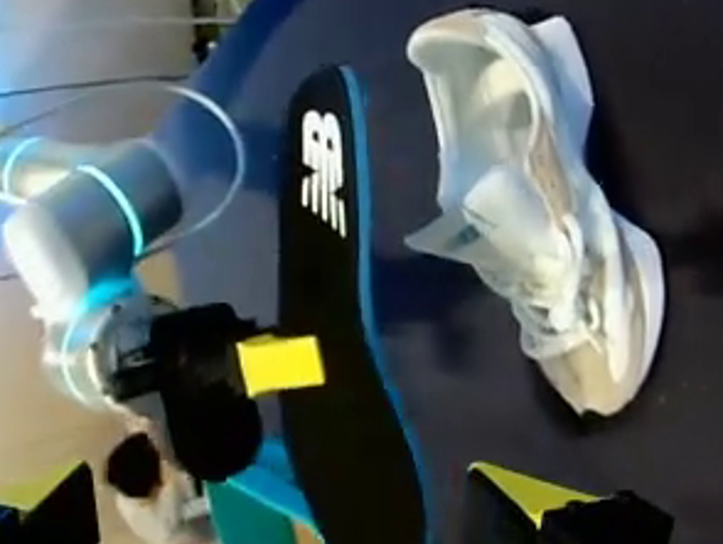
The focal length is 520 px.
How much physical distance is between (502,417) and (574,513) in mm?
399

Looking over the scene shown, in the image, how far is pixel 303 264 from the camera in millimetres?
235

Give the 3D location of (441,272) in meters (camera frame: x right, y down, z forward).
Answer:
(0.076, 0.000, 0.489)

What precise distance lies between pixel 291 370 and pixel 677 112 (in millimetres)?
289

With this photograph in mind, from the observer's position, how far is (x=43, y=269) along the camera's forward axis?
0.370 m

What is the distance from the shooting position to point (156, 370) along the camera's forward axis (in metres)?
0.274

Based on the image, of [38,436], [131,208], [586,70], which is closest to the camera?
[586,70]

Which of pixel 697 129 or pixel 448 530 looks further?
pixel 448 530

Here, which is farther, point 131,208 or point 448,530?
point 448,530

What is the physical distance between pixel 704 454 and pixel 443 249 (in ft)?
0.831

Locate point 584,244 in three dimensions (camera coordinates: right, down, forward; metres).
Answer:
(0.131, -0.016, 0.286)

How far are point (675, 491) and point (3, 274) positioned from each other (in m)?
2.398

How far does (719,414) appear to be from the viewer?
29.2 centimetres

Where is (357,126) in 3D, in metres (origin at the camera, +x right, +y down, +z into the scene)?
(-0.001, -0.058, 0.205)

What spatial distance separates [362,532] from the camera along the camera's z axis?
0.230m

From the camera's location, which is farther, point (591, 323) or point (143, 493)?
point (143, 493)

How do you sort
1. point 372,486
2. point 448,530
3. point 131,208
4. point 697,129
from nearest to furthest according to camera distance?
point 372,486, point 697,129, point 131,208, point 448,530

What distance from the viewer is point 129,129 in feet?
7.054

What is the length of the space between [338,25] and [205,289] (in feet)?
1.980

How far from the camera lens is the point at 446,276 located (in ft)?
1.593

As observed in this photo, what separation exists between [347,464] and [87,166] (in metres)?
0.355

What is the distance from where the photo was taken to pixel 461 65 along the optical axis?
0.336 meters

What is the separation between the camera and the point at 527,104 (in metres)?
0.345
